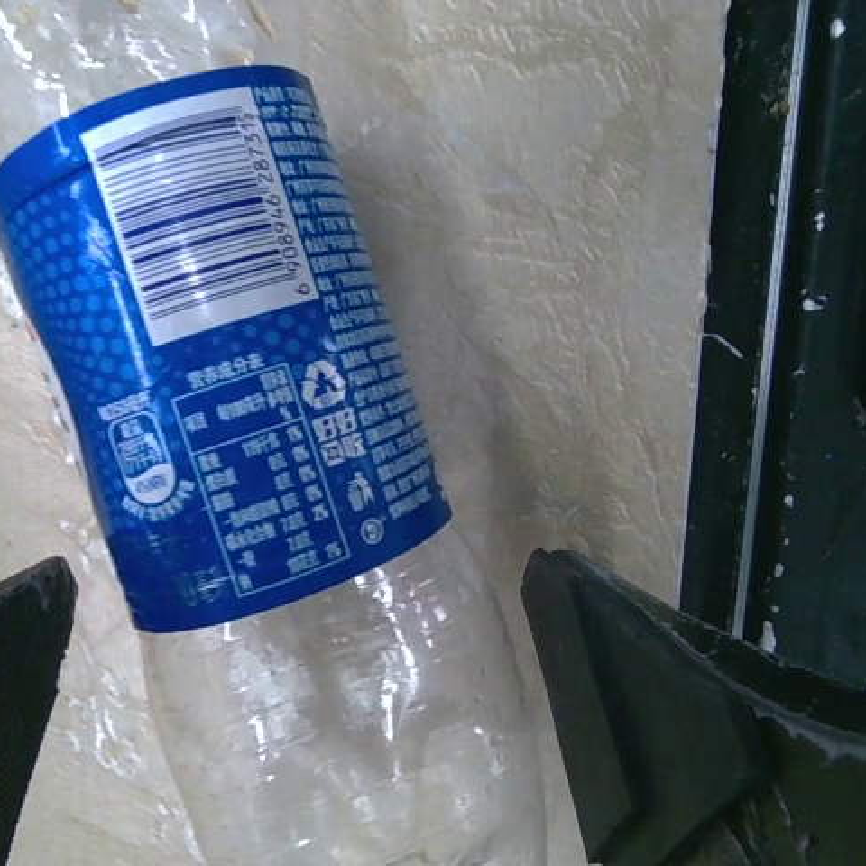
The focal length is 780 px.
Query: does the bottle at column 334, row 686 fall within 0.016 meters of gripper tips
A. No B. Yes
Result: A.
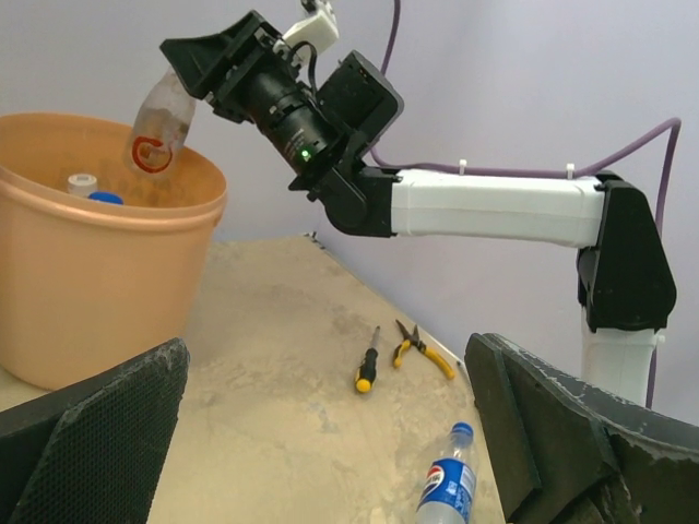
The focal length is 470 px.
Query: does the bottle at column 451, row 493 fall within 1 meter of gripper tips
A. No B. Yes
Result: B.
